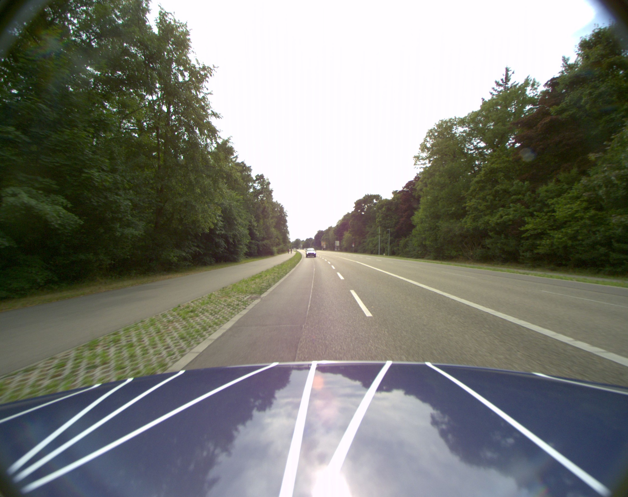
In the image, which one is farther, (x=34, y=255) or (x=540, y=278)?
(x=540, y=278)

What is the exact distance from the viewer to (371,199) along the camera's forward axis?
67568 millimetres

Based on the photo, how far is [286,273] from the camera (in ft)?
50.2

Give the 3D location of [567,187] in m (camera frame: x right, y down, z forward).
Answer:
(15.54, -3.89, 13.60)

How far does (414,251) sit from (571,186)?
19.7m

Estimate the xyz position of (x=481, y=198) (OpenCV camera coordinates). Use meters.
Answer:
(14.72, -4.59, 19.49)

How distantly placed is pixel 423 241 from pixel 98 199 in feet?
109

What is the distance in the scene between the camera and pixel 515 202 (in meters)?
18.7

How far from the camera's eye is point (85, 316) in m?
5.54

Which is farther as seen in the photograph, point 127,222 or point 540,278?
point 540,278

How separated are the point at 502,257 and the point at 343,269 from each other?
1567 cm

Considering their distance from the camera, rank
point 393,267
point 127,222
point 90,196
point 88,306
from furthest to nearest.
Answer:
point 393,267 → point 127,222 → point 90,196 → point 88,306

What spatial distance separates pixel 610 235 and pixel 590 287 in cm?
627

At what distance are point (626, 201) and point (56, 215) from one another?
24.2m

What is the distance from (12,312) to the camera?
19.3 ft

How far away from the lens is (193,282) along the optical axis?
36.7 feet

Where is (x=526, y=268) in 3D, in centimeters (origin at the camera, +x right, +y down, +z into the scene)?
(1500, 125, 1565)

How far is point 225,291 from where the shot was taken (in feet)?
28.9

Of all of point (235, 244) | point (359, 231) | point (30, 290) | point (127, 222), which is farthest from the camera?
point (359, 231)

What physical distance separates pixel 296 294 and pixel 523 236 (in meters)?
16.6

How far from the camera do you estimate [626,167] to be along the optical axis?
10412 mm

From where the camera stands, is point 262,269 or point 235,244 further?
point 235,244

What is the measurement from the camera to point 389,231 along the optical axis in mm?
49356
